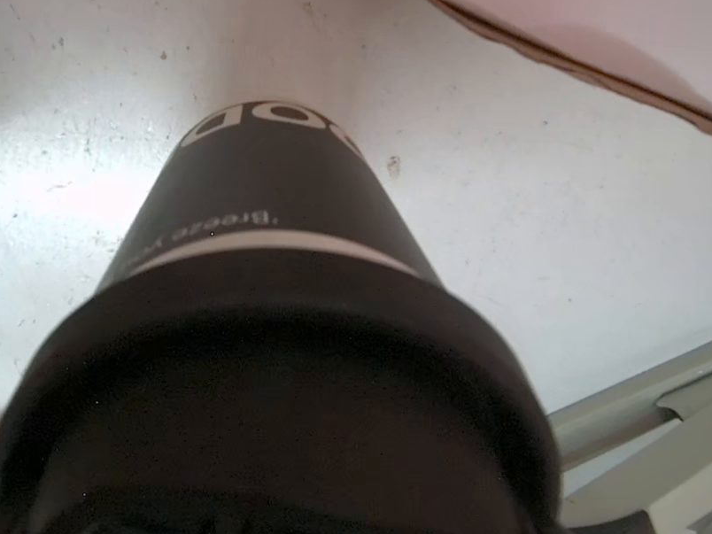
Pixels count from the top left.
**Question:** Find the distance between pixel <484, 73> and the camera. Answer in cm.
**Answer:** 21.7 centimetres.

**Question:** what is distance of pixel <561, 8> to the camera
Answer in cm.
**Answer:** 16.5 centimetres.

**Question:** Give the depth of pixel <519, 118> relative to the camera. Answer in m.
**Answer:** 0.228 metres.

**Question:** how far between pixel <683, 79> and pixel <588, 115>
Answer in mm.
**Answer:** 49 millimetres.

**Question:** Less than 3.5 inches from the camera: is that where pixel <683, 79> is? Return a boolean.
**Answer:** False

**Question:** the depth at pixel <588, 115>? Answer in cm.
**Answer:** 23.4 centimetres.

